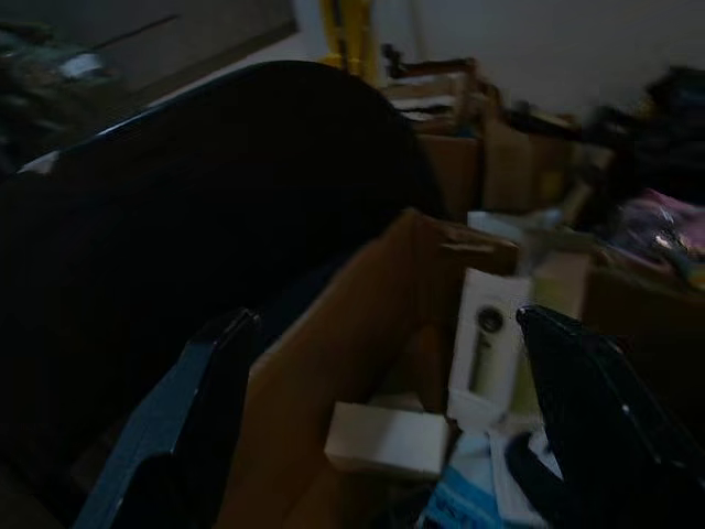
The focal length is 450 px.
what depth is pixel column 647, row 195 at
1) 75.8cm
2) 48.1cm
1
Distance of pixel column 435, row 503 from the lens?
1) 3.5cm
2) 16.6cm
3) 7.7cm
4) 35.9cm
4
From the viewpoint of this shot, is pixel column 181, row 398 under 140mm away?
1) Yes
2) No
1
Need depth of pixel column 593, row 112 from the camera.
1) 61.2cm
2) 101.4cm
2
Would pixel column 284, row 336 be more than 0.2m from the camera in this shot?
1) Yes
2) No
1
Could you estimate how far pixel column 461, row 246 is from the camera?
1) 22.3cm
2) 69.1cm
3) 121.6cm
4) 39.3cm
4
